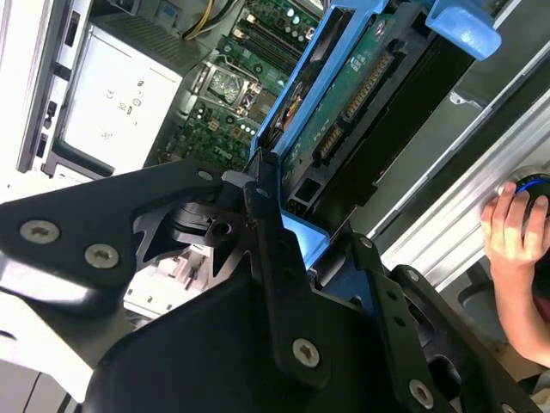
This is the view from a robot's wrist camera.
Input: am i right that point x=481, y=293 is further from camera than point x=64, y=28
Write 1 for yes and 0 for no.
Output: 1
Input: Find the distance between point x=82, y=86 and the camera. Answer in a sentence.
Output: That's 290 millimeters.
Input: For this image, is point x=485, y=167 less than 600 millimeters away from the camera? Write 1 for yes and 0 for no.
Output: 1
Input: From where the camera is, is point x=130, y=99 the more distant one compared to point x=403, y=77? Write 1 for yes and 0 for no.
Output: 1
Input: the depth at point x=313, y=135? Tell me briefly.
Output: Close to 130 millimeters.
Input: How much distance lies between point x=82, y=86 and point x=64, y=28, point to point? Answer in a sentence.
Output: The distance is about 46 millimeters.
